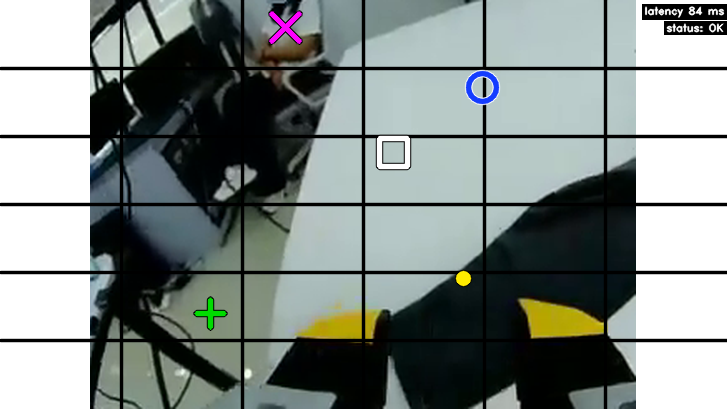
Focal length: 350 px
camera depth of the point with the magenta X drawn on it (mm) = 1711
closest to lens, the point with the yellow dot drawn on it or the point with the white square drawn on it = point with the yellow dot drawn on it
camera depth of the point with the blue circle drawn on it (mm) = 441
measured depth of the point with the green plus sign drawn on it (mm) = 1613
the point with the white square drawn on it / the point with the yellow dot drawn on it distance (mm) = 213
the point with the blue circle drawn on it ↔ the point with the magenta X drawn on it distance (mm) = 1604
